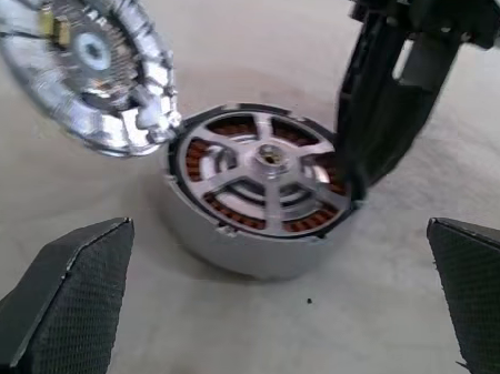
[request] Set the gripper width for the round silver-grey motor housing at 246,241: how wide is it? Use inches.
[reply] The round silver-grey motor housing at 246,241: about 3.5 in.
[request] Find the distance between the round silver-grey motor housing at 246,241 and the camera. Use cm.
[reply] 18.0 cm from the camera.
